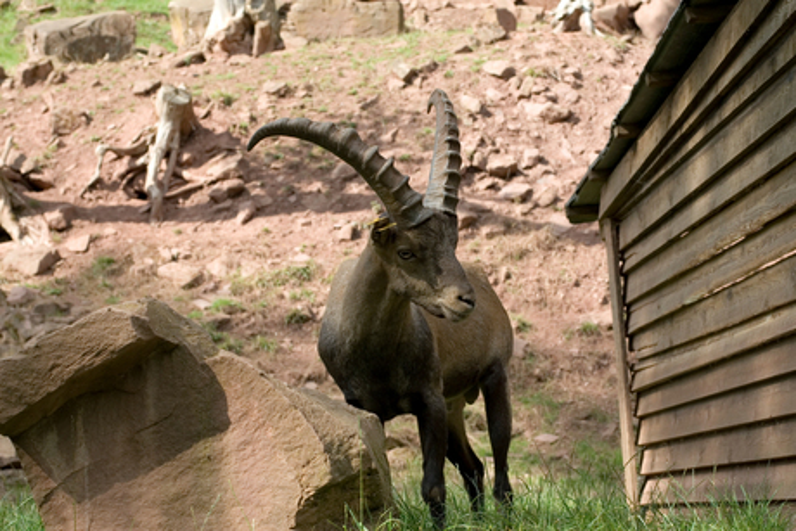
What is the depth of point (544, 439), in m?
11.445
